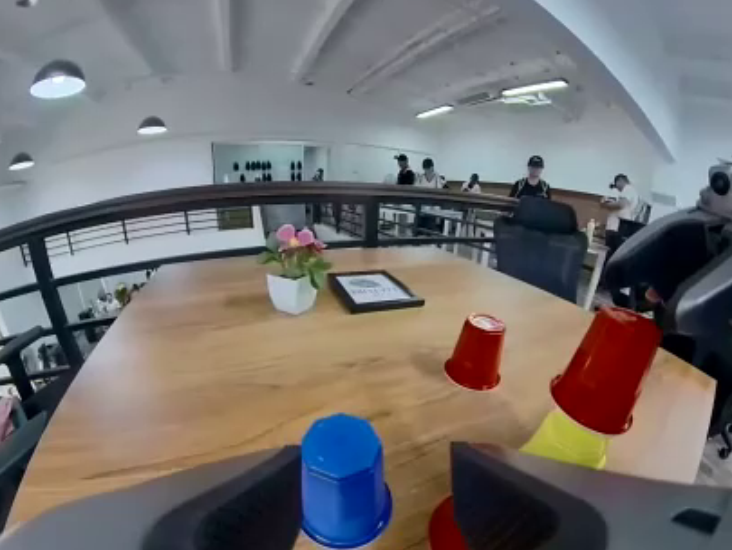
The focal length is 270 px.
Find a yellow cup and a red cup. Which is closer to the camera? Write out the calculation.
Yellow cup: at (564, 442), depth: about 15.6 cm
Red cup: at (476, 359), depth: about 30.9 cm
Compare the depths: 15.6 < 30.9
Closer to the camera: yellow cup
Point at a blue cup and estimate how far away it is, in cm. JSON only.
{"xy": [344, 487], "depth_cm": 13.4}
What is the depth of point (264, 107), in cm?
426.2
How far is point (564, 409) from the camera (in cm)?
16.1
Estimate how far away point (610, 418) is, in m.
0.14
